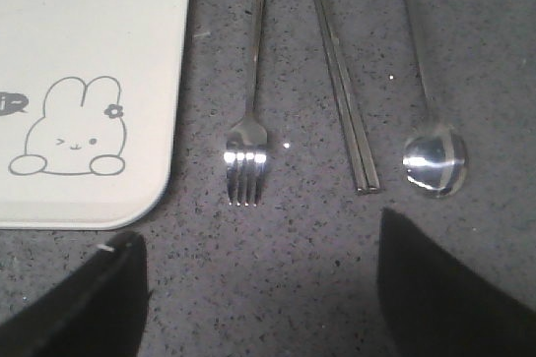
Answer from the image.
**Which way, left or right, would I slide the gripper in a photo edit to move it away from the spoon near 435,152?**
left

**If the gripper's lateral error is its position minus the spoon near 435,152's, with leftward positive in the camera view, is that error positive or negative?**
positive

